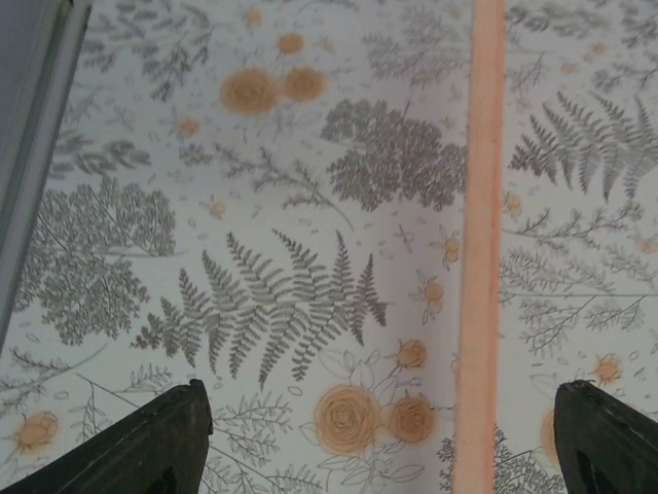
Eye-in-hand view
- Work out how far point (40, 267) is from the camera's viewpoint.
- 29.1 cm
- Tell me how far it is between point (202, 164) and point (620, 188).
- 31.6 cm
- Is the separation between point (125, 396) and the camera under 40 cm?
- Yep
